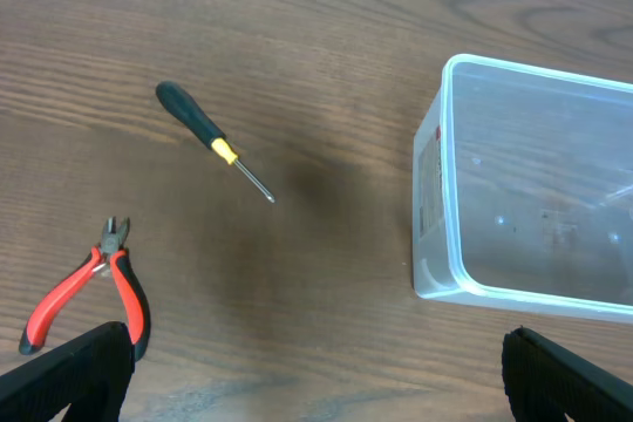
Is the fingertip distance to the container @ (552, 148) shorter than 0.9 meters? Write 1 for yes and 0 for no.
1
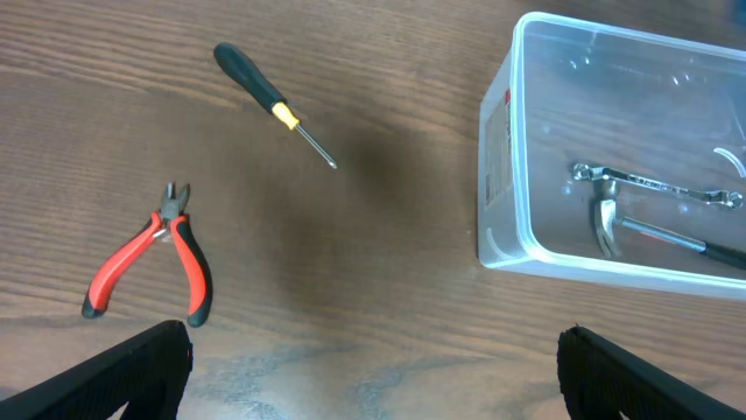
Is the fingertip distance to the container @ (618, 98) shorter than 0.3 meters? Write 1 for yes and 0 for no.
0
